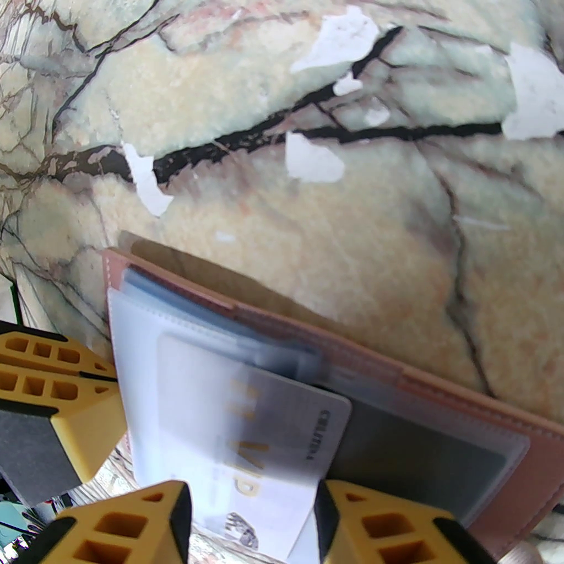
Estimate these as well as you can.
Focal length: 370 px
Q1. Which way does the dark card at pixel 424,462 slide in the picture if it's pulled away from the grey-white card at pixel 280,419, right or left?
[1] right [2] left
A1. 1

Q2. Which direction, right or left, is a sideways-moving arm going if it passes over the dark card at pixel 424,462 before the grey-white card at pixel 280,419?
[1] right [2] left
A2. 2

